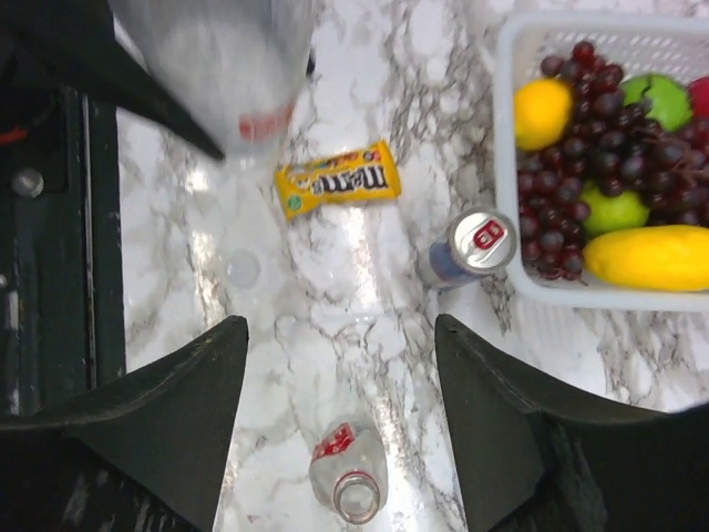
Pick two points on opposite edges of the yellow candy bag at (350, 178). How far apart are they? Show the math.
Real size ≈ 12.1 cm
Edge pixels: (280, 198), (395, 167)
Size in the image = sqrt((395 - 280)^2 + (198 - 167)^2) = 119 px
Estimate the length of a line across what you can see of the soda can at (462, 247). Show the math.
Real size ≈ 4.5 cm
Edge pixels: (446, 231), (489, 274)
Size in the image = sqrt((489 - 446)^2 + (274 - 231)^2) = 61 px
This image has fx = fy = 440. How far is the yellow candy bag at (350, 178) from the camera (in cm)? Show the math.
Depth = focal length * real size / size in the image = 440 * 12.1 / 119 = 44.7 cm
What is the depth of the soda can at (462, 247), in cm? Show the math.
Depth = focal length * real size / size in the image = 440 * 4.5 / 61 = 32.5 cm
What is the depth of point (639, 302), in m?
0.348
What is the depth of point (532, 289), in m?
0.345
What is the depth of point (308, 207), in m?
0.433
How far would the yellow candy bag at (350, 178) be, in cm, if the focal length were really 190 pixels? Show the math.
Depth = focal length * real size / size in the image = 190 * 12.1 / 119 = 19.3 cm
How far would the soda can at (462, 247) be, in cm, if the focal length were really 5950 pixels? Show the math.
Depth = focal length * real size / size in the image = 5950 * 4.5 / 61 = 438.9 cm
